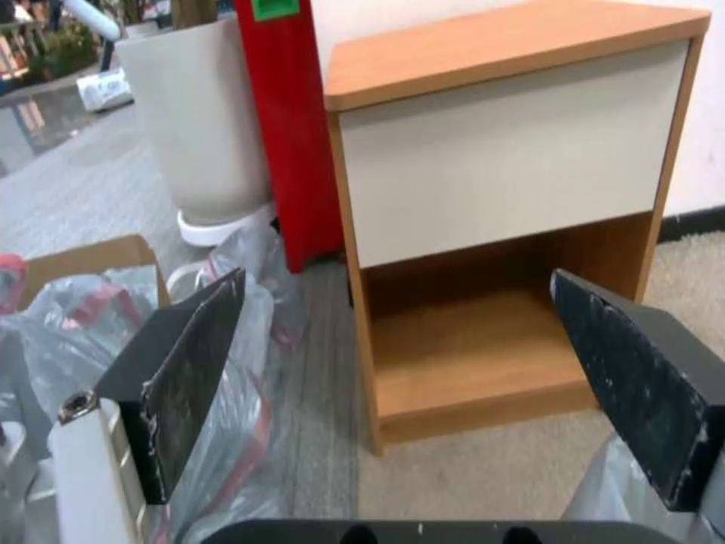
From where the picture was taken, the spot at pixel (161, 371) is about 0.08 metres away.
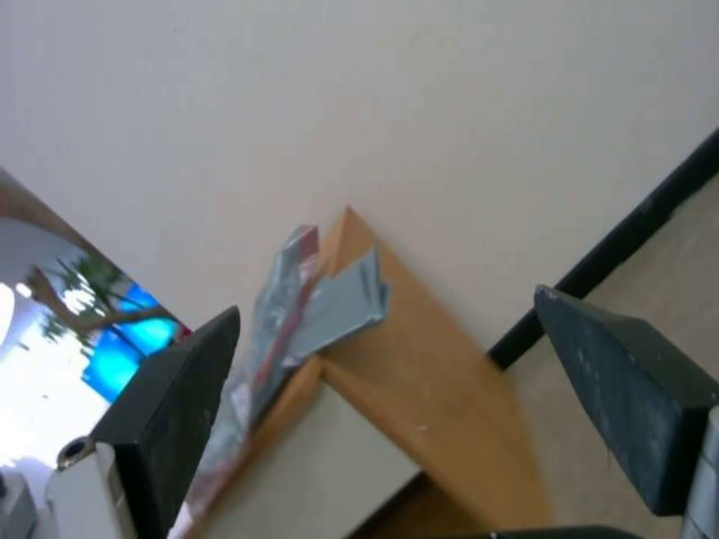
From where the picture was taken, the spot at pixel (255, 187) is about 0.72 metres away.
